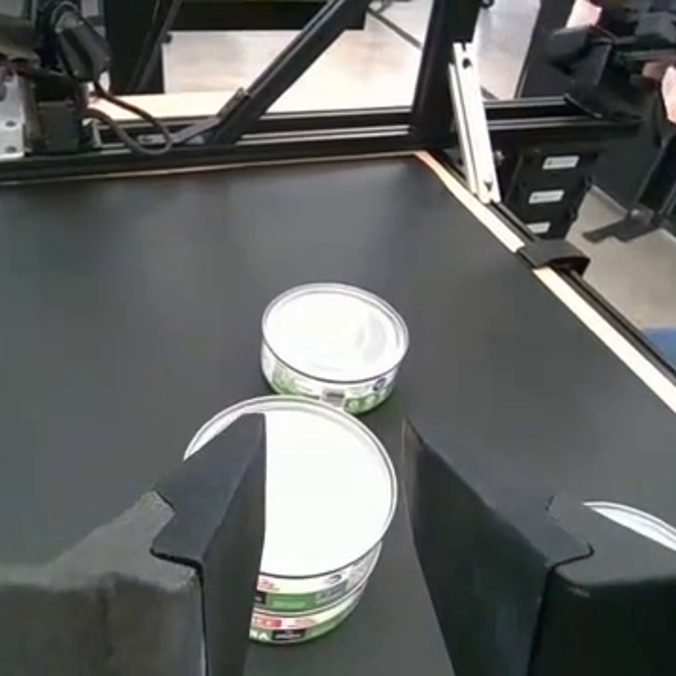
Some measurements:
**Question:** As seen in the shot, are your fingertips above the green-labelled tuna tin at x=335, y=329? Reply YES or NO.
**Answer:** NO

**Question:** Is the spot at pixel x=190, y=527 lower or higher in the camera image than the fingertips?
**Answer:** lower

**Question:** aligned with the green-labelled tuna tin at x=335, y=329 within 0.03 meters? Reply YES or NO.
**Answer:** NO

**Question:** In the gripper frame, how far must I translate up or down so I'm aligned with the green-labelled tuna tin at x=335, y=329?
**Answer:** down by 0.059 meters

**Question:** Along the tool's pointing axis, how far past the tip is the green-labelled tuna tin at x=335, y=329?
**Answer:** roughly 0.242 meters

